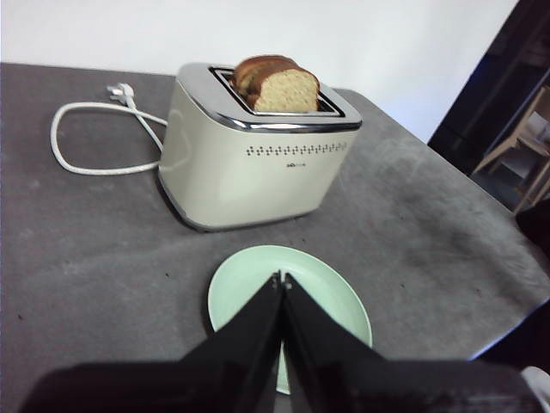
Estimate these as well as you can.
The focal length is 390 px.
From the end effector fingertips to the plate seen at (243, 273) it is 368 mm.
The range from the camera to the toaster is 458 mm.
In the left-right direction, the toaster is displaced from the claw by 49 mm left.
Relative to where the gripper currently aims, the bread seen at (281, 88) lies 0 mm right and 41 mm up.
From the viewpoint of this photo, the bread seen at (281, 88) is 476 mm away.
